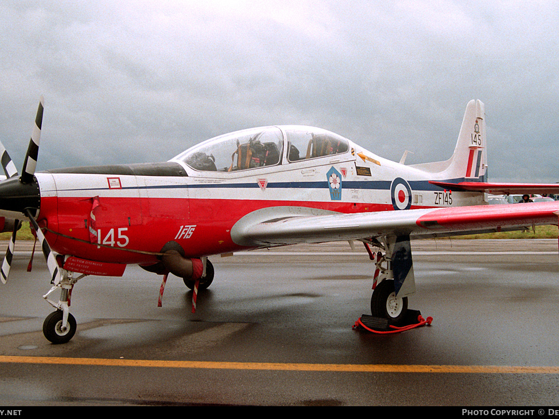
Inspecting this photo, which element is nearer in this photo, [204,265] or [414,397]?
[414,397]

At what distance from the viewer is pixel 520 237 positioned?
60.0 ft

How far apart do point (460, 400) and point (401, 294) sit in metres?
2.01

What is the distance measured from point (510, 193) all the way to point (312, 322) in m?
5.77

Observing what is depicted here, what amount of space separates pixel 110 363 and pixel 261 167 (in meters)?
2.78

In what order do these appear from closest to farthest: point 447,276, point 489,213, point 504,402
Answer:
point 504,402, point 489,213, point 447,276

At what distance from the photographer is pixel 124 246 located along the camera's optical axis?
14.8 ft

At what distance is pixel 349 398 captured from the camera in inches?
122

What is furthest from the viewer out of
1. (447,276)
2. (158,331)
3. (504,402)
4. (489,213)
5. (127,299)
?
(447,276)

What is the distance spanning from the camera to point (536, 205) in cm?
416

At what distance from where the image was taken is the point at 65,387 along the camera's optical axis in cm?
338

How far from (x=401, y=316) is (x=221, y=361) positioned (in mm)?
2293

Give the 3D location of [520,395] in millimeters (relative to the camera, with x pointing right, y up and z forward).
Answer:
(1710, -1317, 3144)

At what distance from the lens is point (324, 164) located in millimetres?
6081

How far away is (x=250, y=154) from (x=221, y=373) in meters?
2.77

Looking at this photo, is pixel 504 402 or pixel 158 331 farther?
pixel 158 331

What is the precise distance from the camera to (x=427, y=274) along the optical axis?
909 cm

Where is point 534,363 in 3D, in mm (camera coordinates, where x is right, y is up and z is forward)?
(2178, -1319, 3793)

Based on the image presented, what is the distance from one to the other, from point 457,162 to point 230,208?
219 inches

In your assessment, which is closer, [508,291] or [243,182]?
[243,182]

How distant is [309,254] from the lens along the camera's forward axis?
13.3 metres

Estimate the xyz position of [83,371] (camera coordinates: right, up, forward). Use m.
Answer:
(-1.62, -1.34, 3.72)

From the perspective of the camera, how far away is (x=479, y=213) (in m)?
4.17
